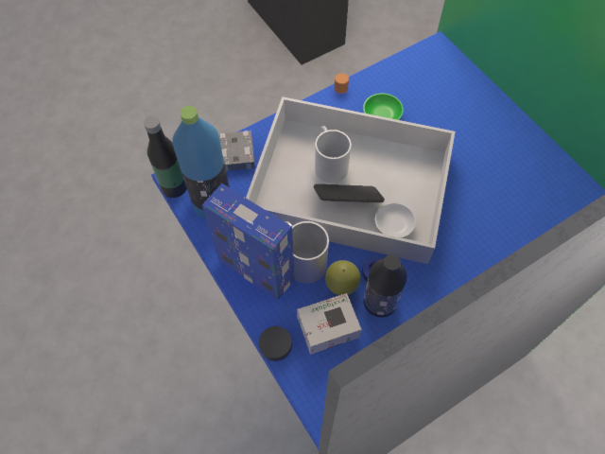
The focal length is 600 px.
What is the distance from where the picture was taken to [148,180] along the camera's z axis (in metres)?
2.42

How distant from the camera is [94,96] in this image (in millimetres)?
2637

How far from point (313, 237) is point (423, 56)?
62.7 cm

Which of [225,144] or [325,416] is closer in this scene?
[325,416]

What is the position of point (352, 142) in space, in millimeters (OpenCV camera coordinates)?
(117, -199, 1407)

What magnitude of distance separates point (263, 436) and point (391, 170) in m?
1.05

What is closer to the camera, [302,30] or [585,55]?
[585,55]

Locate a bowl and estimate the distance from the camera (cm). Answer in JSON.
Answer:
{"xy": [384, 106], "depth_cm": 145.7}

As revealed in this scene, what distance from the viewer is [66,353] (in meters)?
2.08

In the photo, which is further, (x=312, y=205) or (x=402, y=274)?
(x=312, y=205)

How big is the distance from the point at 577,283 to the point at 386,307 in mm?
344

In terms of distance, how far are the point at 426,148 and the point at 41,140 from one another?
1.80 m

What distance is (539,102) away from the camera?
139.1cm

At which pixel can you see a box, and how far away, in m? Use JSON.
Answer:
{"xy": [237, 150], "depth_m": 1.368}

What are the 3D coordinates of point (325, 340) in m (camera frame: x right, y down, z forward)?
(0.044, 0.213, 1.129)

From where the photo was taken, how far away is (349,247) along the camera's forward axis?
4.193 ft

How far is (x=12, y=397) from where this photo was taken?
2010mm

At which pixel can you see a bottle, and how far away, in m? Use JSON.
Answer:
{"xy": [198, 157], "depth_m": 1.108}

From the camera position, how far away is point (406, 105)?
1463 mm

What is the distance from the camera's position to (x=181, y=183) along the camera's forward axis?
131.0 centimetres
